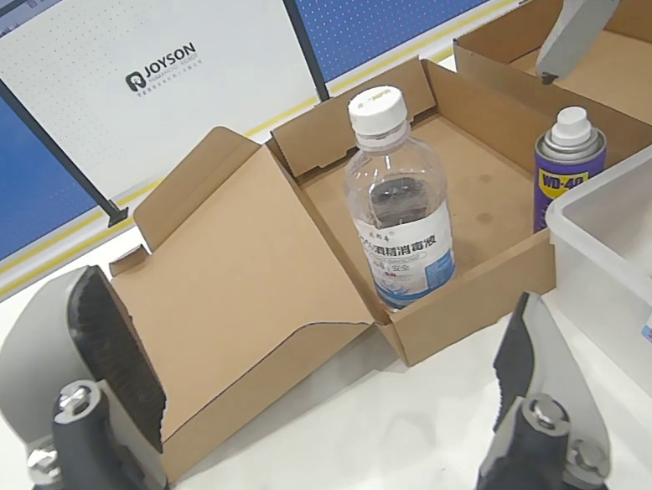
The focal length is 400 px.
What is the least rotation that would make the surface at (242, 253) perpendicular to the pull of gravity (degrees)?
15°
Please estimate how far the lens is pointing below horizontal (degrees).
42°
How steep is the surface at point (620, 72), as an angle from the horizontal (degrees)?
1°
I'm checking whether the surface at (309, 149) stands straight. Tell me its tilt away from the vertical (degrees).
23°
